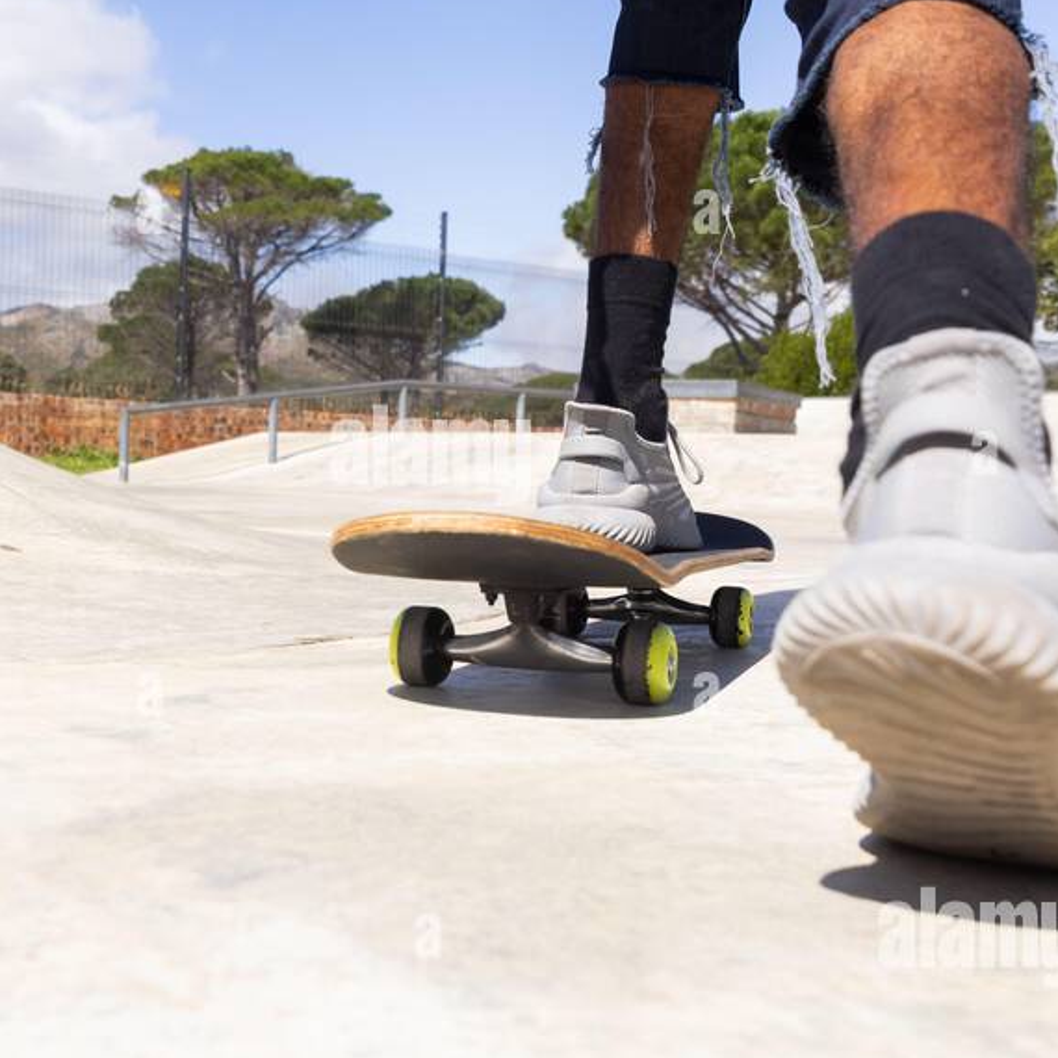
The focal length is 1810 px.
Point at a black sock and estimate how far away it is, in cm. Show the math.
Pixel: (936, 290)
Edges: (841, 459), (1006, 231)
Size in the image = √((1006 - 841)² + (459 - 231)²) = 281 px
Real size ≈ 14.4 cm
Depth = focal length · real size / size in the image = 1810 · 14.4 / 281 = 92.8 cm
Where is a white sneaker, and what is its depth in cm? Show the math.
Pixel: (967, 624)
Edges: (914, 338), (1019, 860)
Size in the image = √((1019 - 914)² + (860 - 338)²) = 532 px
Real size ≈ 24.5 cm
Depth = focal length · real size / size in the image = 1810 · 24.5 / 532 = 83.4 cm
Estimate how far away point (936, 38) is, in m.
0.996
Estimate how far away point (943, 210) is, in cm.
95.0
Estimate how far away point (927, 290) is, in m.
0.920
